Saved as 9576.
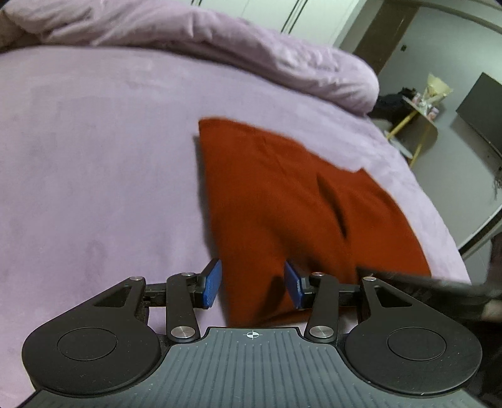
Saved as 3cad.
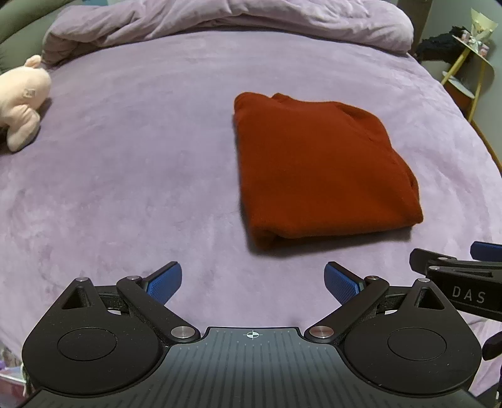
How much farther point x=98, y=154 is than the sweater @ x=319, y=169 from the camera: 78 mm.
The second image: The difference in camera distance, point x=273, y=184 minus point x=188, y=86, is -190 mm.
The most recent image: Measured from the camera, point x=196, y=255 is 242 mm away.
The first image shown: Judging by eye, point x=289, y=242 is 180 mm from the camera.
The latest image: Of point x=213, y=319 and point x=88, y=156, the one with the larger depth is point x=88, y=156.
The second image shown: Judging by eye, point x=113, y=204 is 275 mm from the camera.
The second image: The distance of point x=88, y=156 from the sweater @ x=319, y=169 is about 367 mm.
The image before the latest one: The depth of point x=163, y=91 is 384 mm.
